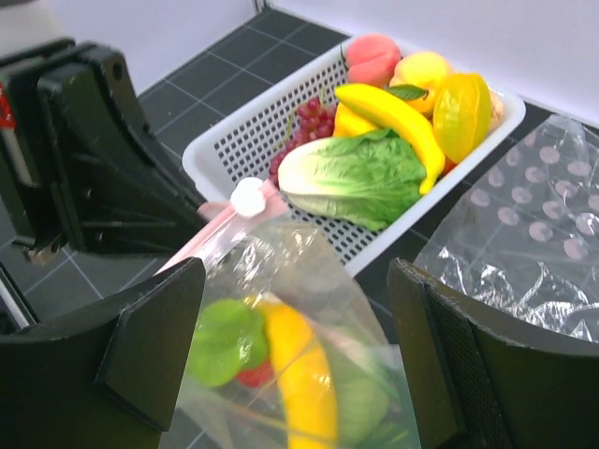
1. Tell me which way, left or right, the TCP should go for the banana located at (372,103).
Right
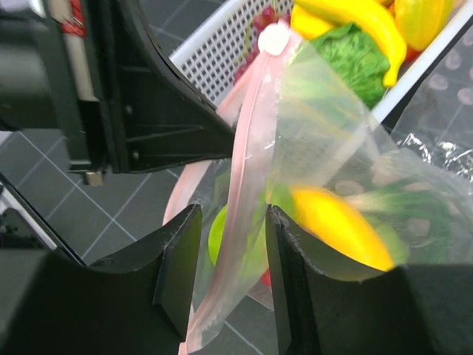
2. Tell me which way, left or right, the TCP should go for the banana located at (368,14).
Right
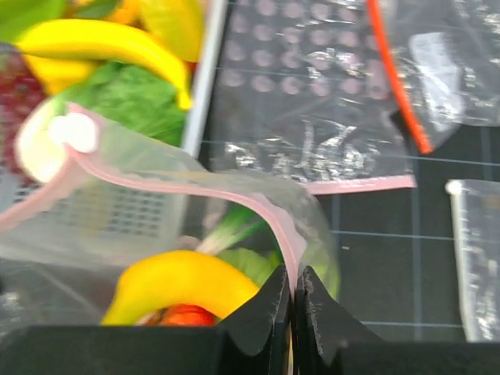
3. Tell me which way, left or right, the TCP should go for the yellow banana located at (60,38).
Left
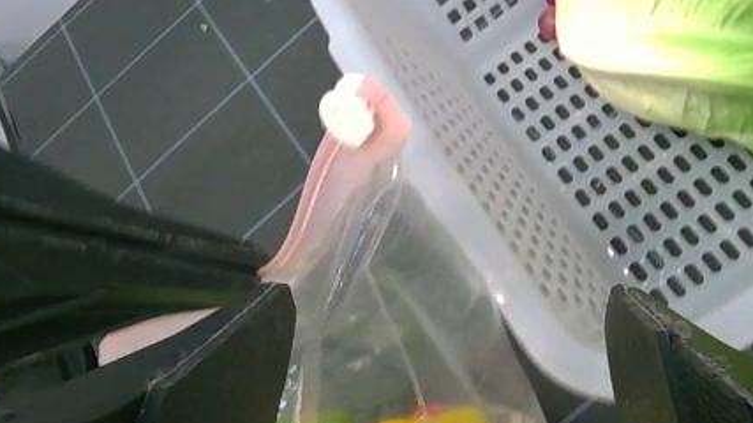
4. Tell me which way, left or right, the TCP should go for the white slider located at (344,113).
Left
